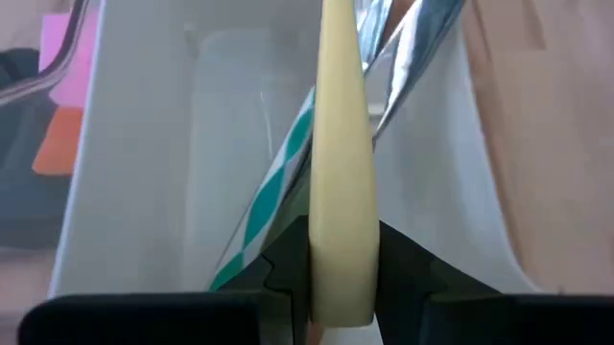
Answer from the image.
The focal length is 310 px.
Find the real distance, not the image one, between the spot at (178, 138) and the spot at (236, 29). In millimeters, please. About 81 millimeters
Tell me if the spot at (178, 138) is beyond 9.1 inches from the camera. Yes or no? No
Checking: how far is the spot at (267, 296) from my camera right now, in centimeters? About 4 centimeters
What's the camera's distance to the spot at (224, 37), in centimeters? About 19 centimeters
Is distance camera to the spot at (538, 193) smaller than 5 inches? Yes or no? No
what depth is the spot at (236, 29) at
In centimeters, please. About 19 centimeters
